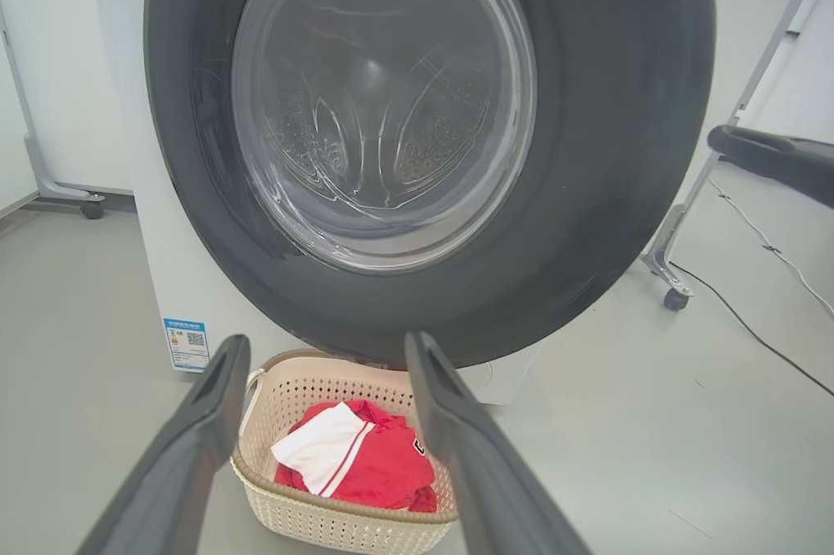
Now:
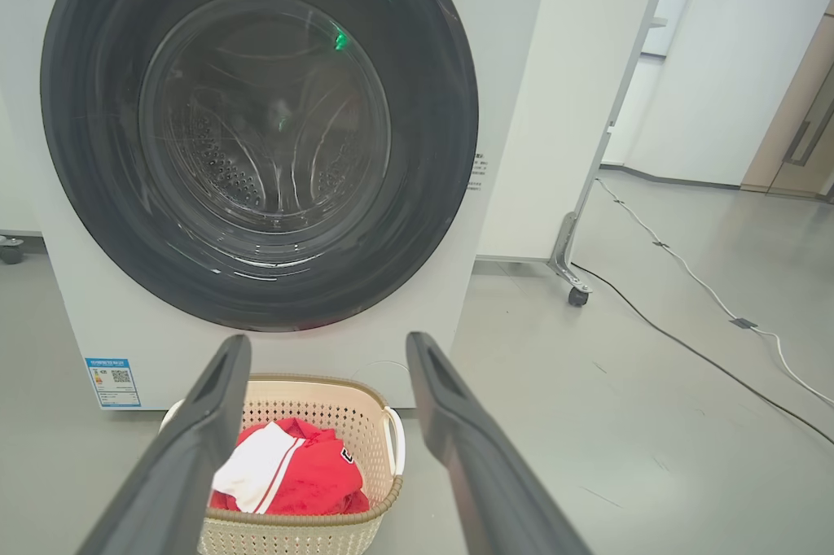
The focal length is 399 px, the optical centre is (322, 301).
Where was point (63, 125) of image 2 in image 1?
[162, 79]
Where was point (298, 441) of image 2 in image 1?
[368, 425]
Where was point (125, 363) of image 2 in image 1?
[201, 327]
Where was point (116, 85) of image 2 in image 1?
[217, 37]
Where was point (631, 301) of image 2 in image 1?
[737, 311]
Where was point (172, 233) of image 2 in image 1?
[260, 199]
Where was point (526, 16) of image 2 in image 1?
out of view
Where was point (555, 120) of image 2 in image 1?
hidden
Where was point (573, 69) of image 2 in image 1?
hidden
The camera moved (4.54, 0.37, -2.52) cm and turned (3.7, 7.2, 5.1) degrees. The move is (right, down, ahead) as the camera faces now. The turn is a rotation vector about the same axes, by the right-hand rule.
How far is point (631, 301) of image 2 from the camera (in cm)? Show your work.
Same point in image 1: (737, 311)
Lens distortion: too large to triangulate
Depth by eye: about 119.4 cm
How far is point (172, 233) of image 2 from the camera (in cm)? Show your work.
Same point in image 1: (260, 199)
Lens distortion: small
Corrected for the turn = (260, 199) rotated by (-3.7, -7.2, -5.1) degrees = (201, 232)
Shift in x = 201 - 172 = 29 px
Pixels from centre = 201 - 322 = -121 px
Depth = (focal length * move right - pixels from centre * move ahead) / shift = (399 * 4.54 - (-121) * (-2.52)) / 29 = (1811.46 - 304.92) / 29 = 1506.54 / 29 = 51.9 cm
